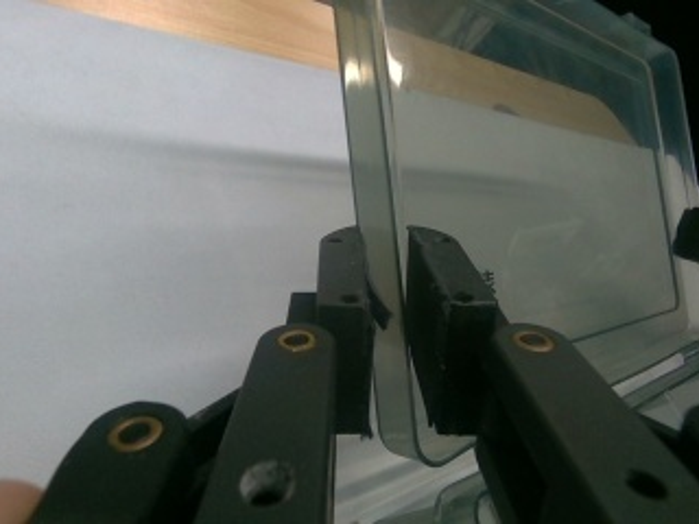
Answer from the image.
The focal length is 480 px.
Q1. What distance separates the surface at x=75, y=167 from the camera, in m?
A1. Close to 0.130 m.

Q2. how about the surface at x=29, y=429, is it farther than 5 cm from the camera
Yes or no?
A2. Yes.

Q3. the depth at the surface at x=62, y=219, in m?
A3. Depth: 0.120 m.

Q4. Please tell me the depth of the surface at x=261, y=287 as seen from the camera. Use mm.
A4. The depth is 141 mm.

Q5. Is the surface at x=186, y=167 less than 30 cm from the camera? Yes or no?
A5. Yes.

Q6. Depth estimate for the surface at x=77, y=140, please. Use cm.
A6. That's 13.4 cm.

